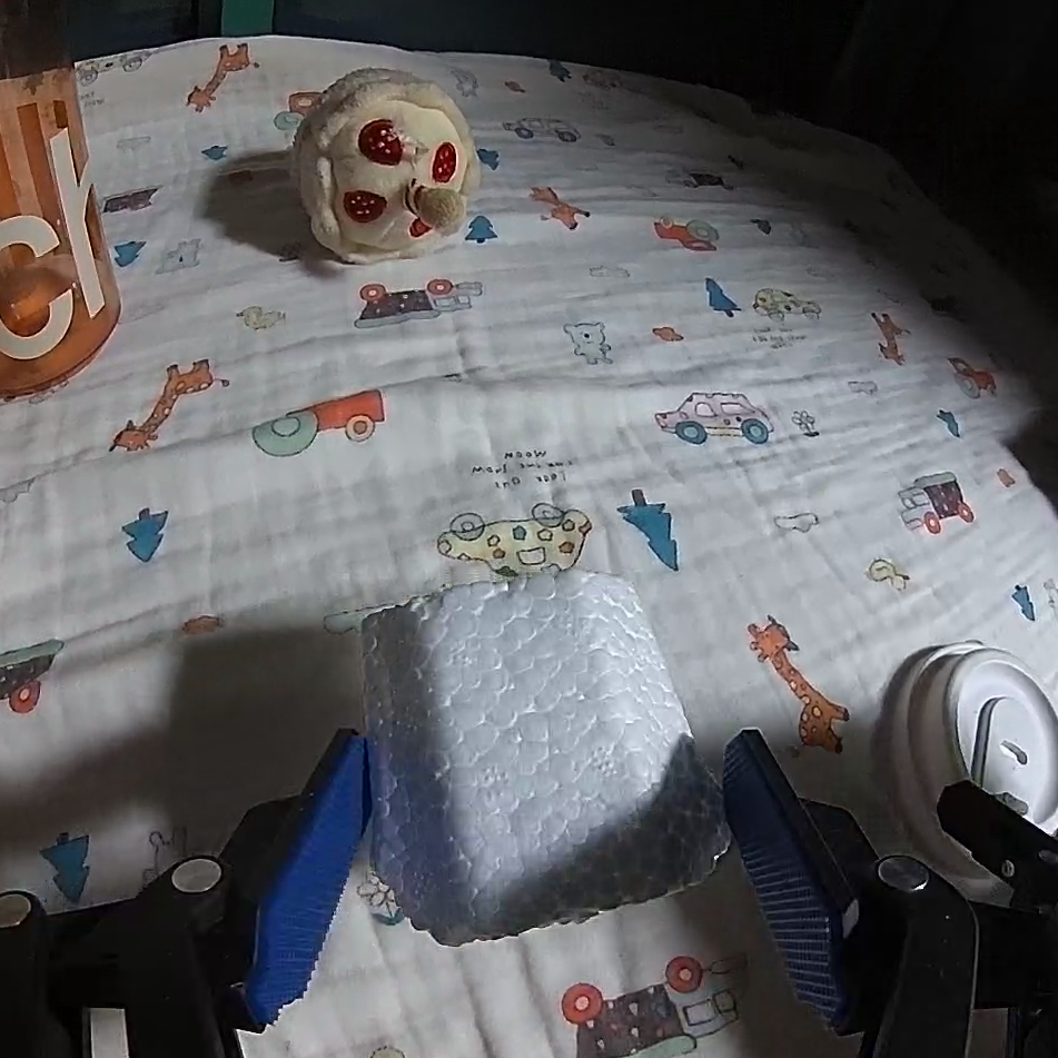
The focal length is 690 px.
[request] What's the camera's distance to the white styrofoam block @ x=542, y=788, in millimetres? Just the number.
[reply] 104
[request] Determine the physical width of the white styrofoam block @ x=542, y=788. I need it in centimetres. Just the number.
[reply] 5.4
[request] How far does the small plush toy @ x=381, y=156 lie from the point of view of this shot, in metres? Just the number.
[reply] 0.230
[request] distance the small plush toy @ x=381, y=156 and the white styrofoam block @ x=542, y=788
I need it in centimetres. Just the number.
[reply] 24.3
